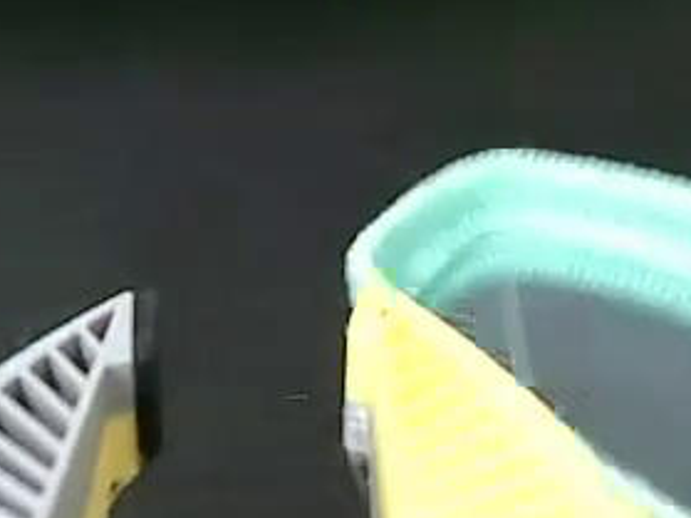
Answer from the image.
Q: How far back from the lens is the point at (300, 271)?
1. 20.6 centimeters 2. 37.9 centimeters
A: 2.
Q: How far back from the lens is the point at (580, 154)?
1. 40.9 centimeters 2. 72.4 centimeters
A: 1.
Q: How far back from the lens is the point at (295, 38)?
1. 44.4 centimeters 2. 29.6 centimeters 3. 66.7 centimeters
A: 1.
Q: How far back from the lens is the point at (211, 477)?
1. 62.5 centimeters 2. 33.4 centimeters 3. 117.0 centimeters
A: 2.
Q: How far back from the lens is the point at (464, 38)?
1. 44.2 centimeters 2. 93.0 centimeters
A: 1.
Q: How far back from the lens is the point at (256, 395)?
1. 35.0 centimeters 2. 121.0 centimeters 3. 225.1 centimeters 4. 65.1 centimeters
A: 1.
